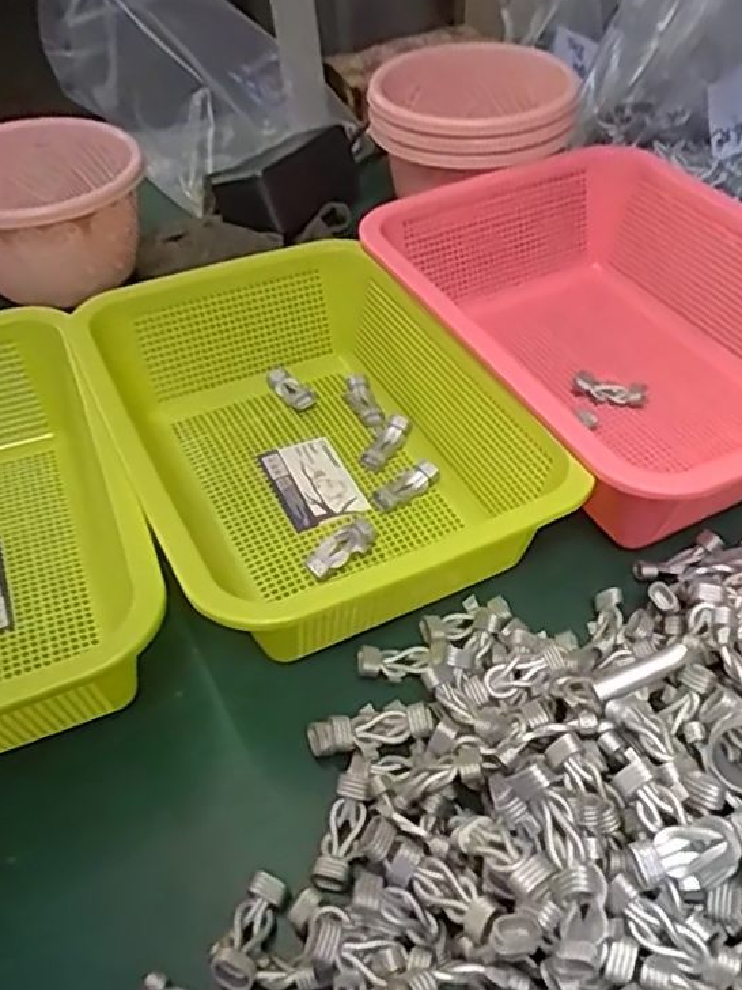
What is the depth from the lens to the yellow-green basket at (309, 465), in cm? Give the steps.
Edge pixels: (178, 588), (549, 432)
Actual size across the view ~ 21.7 cm
Size in the image = sqrt((549 - 178)**2 + (588 - 432)**2) = 402 px
Focal length ~ 810 px
Distance from the camera = focal length * actual size / size in the image = 810 * 21.7 / 402 = 43.7 cm
